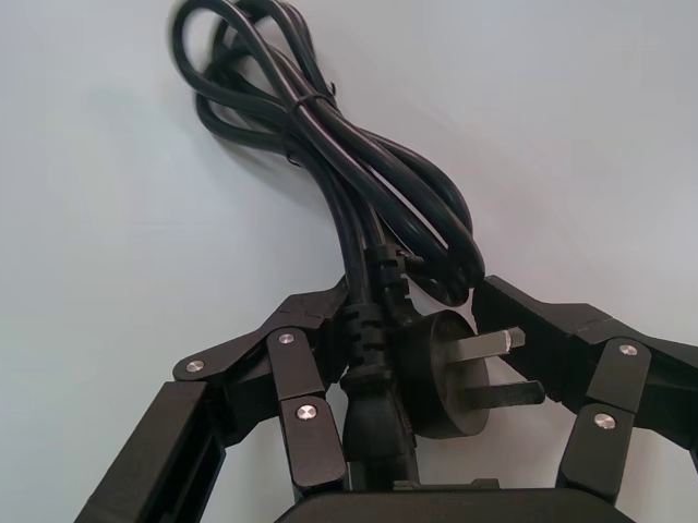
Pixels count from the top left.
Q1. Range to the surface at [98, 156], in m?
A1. 0.241 m

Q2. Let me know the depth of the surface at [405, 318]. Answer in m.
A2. 0.140 m

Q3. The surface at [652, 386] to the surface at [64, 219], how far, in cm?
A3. 24.2 cm

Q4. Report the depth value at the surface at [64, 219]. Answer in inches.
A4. 9.0 in

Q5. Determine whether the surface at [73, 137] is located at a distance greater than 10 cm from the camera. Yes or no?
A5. yes

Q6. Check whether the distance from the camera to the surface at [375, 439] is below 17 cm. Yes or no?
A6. yes

